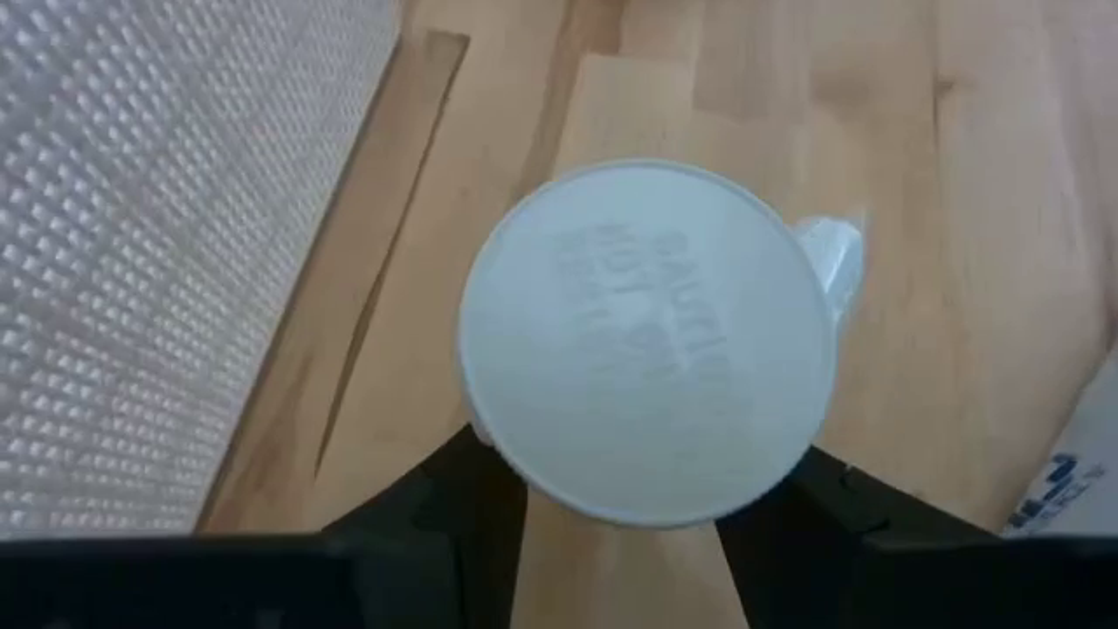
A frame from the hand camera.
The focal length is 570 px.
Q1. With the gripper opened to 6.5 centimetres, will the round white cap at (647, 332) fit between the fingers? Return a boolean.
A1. true

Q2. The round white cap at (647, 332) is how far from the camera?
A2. about 6.8 centimetres

